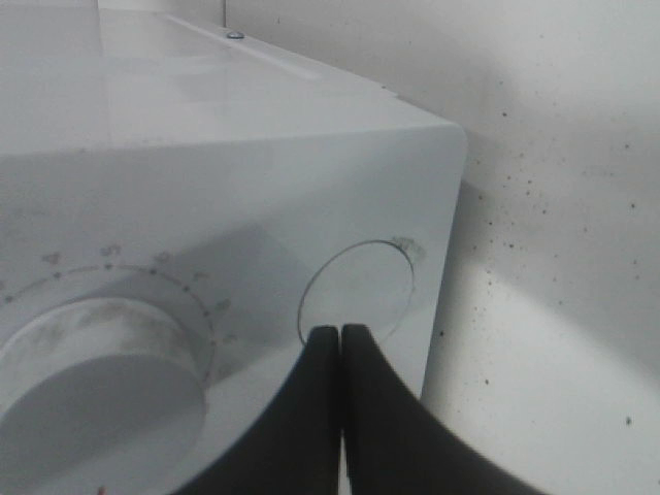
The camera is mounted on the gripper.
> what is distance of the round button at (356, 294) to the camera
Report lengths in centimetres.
12.4 cm.
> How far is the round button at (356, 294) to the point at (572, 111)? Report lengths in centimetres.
6.7 cm or so.
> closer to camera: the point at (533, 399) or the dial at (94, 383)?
I'd say the dial at (94, 383).
